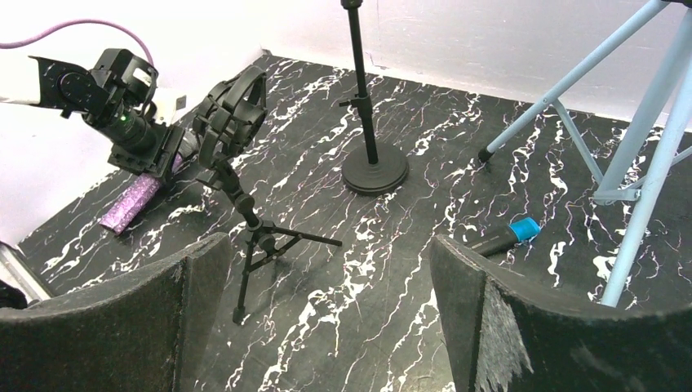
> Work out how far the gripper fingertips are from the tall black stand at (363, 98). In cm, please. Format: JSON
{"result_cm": 36.8}
